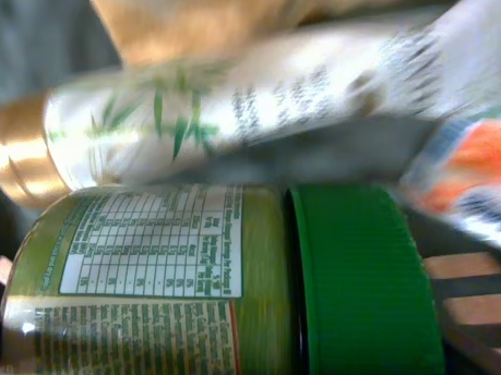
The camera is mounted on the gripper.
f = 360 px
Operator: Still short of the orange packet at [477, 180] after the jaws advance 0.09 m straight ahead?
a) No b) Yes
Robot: a
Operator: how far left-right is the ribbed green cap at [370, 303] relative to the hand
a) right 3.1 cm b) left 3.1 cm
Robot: a
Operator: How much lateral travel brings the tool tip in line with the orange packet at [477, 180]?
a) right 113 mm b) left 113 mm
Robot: a
